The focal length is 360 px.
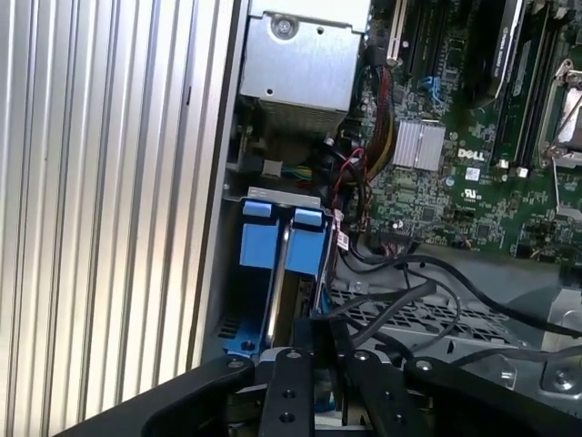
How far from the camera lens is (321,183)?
0.301 metres

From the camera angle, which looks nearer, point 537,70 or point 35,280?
point 537,70

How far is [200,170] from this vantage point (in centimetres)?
37.2

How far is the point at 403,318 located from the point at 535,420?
0.824 feet

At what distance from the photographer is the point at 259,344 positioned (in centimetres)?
25.4

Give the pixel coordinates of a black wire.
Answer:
(401, 301)

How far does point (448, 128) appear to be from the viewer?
1.127 ft

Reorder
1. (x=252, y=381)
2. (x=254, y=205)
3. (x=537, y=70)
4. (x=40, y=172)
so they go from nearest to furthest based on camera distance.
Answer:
(x=252, y=381) → (x=254, y=205) → (x=537, y=70) → (x=40, y=172)

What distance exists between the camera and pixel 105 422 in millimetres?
73

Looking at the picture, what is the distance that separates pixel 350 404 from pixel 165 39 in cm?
37.8

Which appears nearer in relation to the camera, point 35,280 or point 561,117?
point 561,117

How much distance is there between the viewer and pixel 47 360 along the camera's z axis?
15.24 inches

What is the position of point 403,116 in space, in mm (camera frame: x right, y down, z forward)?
(107, -101, 341)

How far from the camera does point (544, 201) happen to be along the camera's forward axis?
1.160 ft

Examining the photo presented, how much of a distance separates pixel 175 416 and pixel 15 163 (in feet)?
1.309

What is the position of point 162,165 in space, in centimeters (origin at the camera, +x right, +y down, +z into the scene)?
(-13.2, -6.0, 37.0)

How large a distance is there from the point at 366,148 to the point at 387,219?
0.298ft

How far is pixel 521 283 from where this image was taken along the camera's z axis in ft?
1.223
